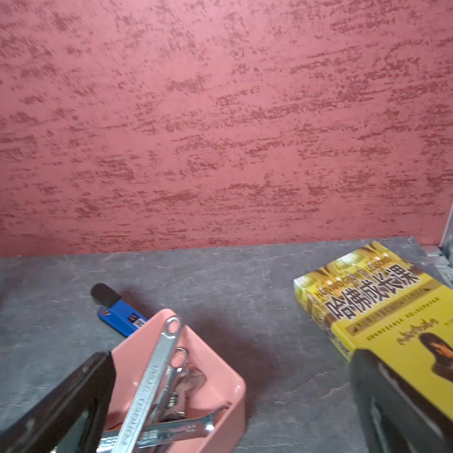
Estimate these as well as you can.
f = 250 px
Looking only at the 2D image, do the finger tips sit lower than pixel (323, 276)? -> Yes.
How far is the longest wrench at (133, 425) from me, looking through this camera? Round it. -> 11 inches or so.
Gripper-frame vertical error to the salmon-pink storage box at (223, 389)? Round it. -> You'd move 9 inches down.
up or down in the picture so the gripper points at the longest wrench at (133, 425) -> I'd say down.
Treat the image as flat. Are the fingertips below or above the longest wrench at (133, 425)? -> In the image, the fingertips are above the longest wrench at (133, 425).
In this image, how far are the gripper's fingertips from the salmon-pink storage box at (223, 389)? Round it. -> It measures 10 inches.
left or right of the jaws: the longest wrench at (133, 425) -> Hmm, left.
